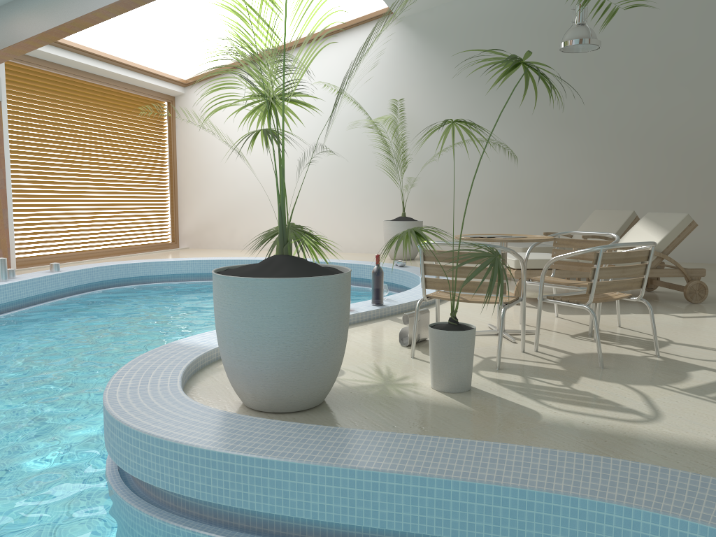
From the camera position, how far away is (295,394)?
279 cm

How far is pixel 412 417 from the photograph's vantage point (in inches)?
111

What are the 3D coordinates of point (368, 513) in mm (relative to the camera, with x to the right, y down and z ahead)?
(37, 828, 2096)

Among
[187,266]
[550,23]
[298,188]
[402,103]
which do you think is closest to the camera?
[187,266]

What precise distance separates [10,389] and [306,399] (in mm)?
2381

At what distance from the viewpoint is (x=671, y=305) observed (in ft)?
19.2

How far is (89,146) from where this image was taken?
10408 mm

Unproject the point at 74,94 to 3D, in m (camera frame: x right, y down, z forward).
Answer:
(-4.61, -2.84, 10.08)

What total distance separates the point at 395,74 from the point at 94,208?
570cm

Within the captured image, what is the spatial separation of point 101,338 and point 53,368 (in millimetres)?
1025

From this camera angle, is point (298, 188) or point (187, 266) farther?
point (298, 188)

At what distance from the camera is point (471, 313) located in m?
5.40

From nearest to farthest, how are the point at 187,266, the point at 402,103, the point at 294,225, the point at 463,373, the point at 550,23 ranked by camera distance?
the point at 463,373, the point at 294,225, the point at 187,266, the point at 550,23, the point at 402,103

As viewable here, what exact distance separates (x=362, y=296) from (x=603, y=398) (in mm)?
5052

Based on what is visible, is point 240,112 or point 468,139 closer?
point 468,139

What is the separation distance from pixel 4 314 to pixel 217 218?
5.92m

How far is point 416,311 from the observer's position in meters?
3.89

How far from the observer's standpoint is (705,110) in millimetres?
9668

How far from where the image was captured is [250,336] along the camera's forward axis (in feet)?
8.86

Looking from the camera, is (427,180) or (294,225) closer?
(294,225)

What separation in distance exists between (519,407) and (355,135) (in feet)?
29.4

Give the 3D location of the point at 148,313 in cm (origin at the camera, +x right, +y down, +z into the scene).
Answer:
(-228, 49, 676)

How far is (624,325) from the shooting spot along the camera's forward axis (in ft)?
16.1
